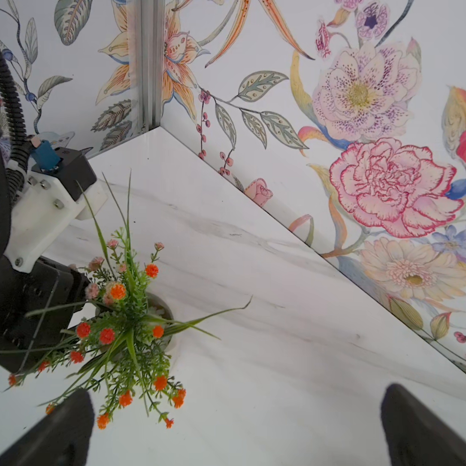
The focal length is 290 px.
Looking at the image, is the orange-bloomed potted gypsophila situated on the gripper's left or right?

left

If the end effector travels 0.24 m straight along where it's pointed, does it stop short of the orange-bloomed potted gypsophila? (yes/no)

No.

